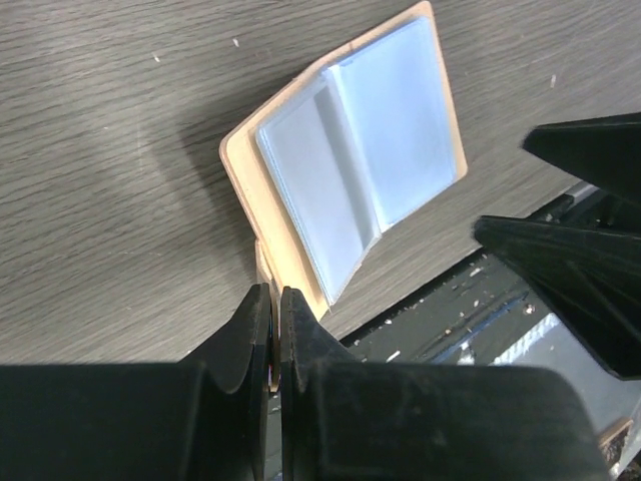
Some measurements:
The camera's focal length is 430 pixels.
Query: Estimate depth: pixel [158, 428]. (Unit: mm) Roughly is fine.
Result: The depth is 30mm.
Query: Let me check the distance from pixel [275, 213] to pixel [117, 34]. (Unit: mm) Roughly is fine.
Result: It comes to 88mm.
Query: Straight-line distance, pixel [158, 428] to pixel [286, 358], in mm? Roughly is fine.
Result: Roughly 56mm in a straight line.
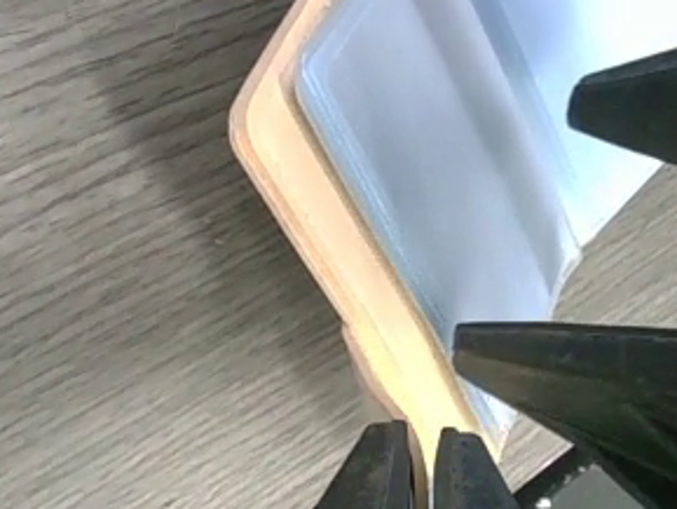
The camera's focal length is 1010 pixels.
Query: Estimate depth: pixel [582, 240]. (Unit: mm) Roughly is fine.
Result: The depth is 244mm.
Query: Let me check the distance from pixel [582, 240] to pixel [568, 465]. (Unit: mm) Roughly is fine.
Result: It comes to 71mm.
Query: Straight-line distance, pixel [242, 38] to pixel [310, 99], in mm? Roughly is fine.
Result: Roughly 23mm in a straight line.
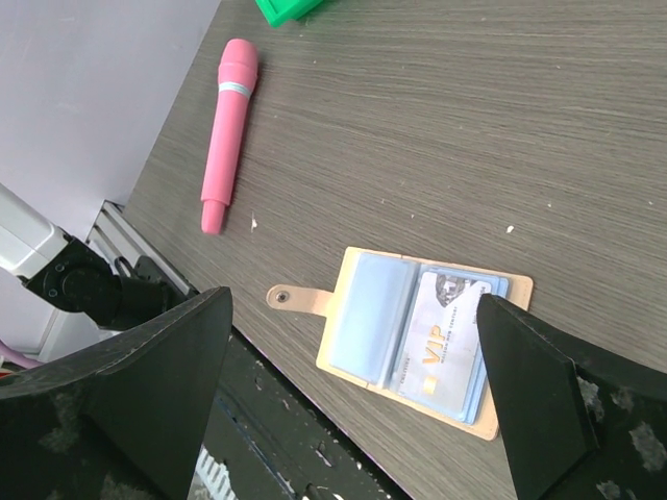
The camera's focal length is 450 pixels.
Query: Estimate depth: pixel [571, 145]. (Unit: mm) Roughly is fine.
Result: The depth is 284mm.
Query: Let me check the distance from pixel [351, 456] to pixel [468, 354]. (Unit: mm) Roughly is fine.
Result: It comes to 123mm.
Query: Straight-line distance, pixel [339, 72] to pixel [434, 410], in mm? Roughly is fine.
Result: Roughly 337mm in a straight line.
